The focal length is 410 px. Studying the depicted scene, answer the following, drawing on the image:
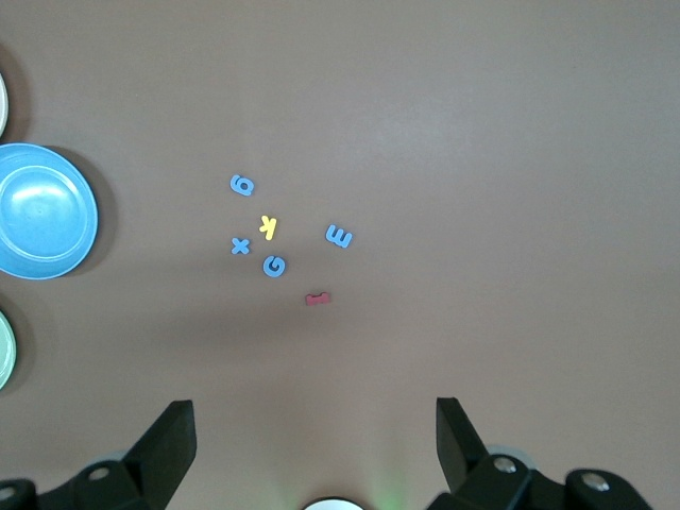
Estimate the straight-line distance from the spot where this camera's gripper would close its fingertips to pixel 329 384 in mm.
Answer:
524

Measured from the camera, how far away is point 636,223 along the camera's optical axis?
0.62 meters

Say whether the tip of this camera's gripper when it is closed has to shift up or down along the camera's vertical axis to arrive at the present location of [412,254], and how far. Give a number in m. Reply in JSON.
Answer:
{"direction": "up", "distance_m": 0.063}

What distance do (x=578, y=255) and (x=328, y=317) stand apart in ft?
1.30

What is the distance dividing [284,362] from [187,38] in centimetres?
50.0

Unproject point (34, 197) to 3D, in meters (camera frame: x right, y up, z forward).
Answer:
(-0.461, 0.089, 0.609)

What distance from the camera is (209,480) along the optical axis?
27.60 inches

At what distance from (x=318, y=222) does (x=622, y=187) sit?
45.6cm

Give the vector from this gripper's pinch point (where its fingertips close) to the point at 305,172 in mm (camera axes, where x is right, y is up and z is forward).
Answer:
(-43, 183, 441)

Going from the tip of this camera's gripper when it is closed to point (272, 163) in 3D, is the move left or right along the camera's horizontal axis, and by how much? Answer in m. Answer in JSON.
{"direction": "left", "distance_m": 0.091}

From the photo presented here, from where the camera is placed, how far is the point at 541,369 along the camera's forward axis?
25.99 inches

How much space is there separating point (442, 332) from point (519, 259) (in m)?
0.16

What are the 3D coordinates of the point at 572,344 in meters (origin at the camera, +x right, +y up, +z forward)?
(0.367, -0.141, 0.652)

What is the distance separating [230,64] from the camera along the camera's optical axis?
0.58 meters

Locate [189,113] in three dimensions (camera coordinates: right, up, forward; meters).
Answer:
(-0.220, 0.207, 0.590)

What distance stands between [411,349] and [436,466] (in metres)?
0.22

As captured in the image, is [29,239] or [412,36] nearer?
[412,36]

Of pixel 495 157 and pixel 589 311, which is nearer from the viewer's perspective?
pixel 495 157

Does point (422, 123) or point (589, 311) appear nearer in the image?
point (422, 123)

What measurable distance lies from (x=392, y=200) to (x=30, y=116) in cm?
54.3

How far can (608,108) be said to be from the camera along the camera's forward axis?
0.59 meters

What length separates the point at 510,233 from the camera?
0.62m

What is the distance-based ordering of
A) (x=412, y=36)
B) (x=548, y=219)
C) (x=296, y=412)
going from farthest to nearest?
(x=296, y=412)
(x=548, y=219)
(x=412, y=36)

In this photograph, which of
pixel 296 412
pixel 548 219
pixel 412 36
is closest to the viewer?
pixel 412 36

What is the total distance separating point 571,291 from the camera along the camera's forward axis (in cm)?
63.6

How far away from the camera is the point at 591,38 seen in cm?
56.9

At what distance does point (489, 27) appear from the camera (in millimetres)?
567
